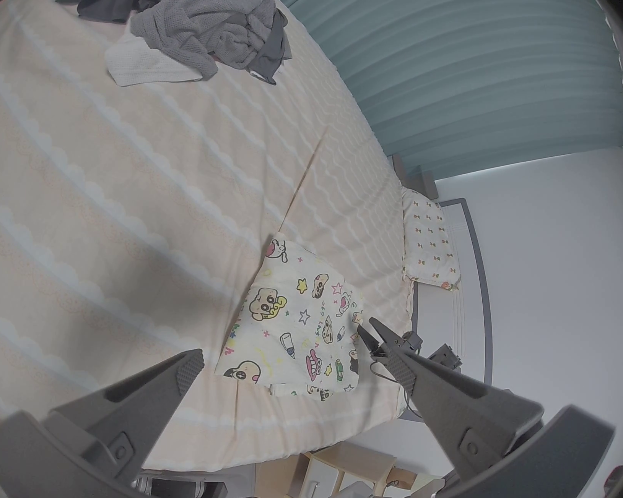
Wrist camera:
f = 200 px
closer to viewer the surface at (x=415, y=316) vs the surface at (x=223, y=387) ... The surface at (x=223, y=387).
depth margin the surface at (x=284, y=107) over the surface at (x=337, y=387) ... 7 cm.
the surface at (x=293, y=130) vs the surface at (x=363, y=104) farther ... The surface at (x=363, y=104).
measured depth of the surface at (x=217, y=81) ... 25 cm.
